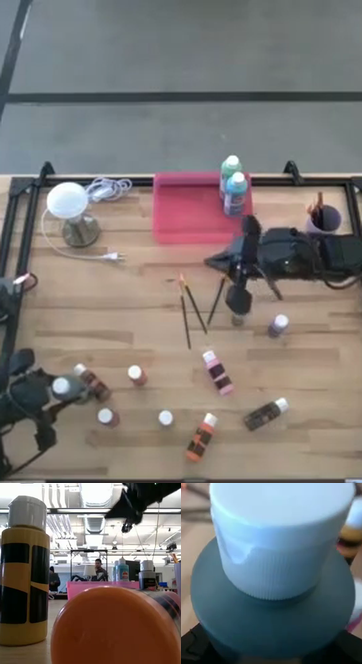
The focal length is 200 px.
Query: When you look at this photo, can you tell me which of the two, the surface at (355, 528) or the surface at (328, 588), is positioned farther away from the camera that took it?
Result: the surface at (355, 528)
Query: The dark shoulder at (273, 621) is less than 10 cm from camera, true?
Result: yes
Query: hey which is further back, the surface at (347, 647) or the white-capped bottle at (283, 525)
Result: the surface at (347, 647)
